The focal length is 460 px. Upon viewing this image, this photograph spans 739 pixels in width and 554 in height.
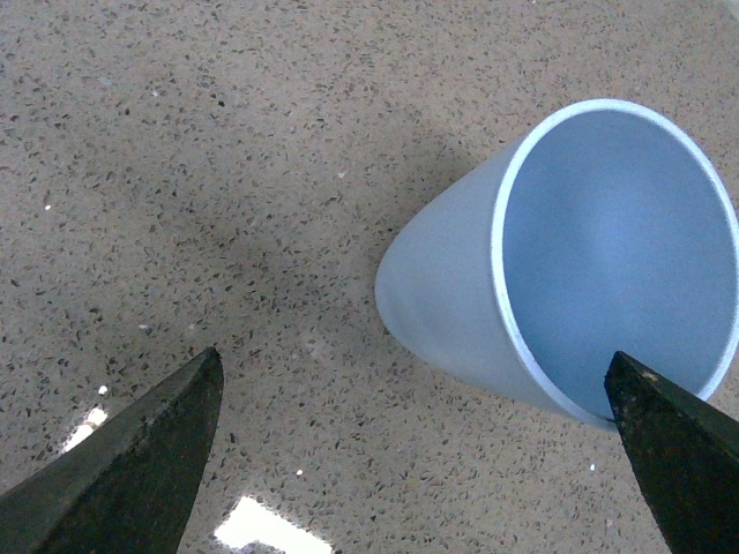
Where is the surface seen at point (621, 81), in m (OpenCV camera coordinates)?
(0.150, -0.120, 0.270)

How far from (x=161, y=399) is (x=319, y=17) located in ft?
0.613

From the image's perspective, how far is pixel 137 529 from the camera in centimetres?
7.2

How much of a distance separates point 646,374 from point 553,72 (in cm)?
21.4

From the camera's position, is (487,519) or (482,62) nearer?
(487,519)

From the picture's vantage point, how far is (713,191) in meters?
0.121

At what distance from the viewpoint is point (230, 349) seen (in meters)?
0.171

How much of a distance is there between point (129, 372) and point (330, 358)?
0.072 meters

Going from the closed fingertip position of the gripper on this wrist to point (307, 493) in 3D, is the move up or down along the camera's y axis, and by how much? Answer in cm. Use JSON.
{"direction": "down", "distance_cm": 5.8}

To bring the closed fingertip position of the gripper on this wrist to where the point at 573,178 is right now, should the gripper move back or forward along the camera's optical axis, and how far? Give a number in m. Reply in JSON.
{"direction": "forward", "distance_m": 0.041}

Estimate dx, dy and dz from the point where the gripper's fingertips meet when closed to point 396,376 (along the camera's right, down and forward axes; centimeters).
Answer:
(0.3, 1.7, 9.1)

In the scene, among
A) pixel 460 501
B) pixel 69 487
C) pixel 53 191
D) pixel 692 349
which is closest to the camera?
pixel 69 487

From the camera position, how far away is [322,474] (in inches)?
6.98

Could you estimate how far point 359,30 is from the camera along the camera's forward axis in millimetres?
211

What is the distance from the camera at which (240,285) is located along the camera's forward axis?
17.5cm

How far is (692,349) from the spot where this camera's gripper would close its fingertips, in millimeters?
73

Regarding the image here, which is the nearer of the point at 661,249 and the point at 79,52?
the point at 661,249

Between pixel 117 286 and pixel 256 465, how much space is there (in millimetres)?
81

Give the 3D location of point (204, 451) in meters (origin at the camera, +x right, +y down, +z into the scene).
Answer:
(-0.033, 0.034, 0.093)

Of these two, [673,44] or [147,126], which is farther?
[673,44]

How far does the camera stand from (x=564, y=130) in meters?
0.118

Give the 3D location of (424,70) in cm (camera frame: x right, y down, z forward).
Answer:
(2.6, -10.2, 22.0)

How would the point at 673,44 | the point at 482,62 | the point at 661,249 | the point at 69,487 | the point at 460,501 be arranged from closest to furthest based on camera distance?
the point at 69,487
the point at 661,249
the point at 460,501
the point at 482,62
the point at 673,44

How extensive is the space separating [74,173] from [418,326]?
0.131m

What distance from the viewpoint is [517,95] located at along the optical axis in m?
0.239

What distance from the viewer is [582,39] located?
264mm

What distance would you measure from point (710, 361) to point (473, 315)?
0.058m
